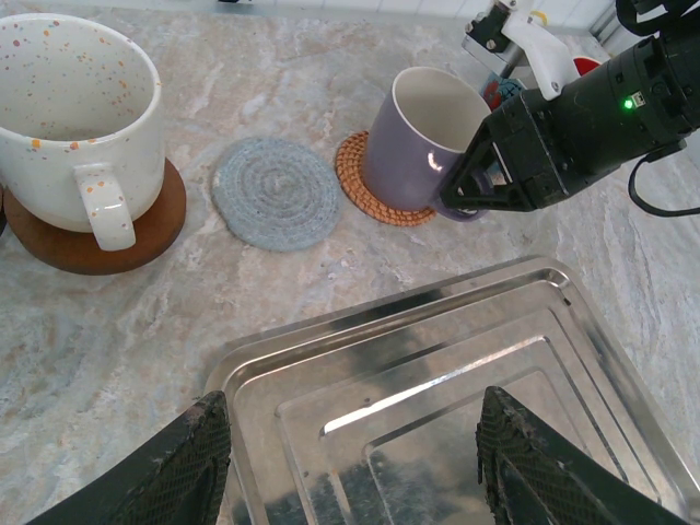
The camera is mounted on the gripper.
The distance from the white cup at <81, 108> to the woven coaster at <351, 153> is 21.0 cm.
The grey coaster at <276, 191> is roughly 10.1 cm across.
Measured in 3D, the distance from the purple cup at <431, 115> to the grey coaster at <276, 191> is 14.8 cm.
The estimated depth of the woven coaster at <351, 153> from the camera is 39.0 cm.
The distance between the lens and the grey coaster at <276, 191> is 34.3 cm.
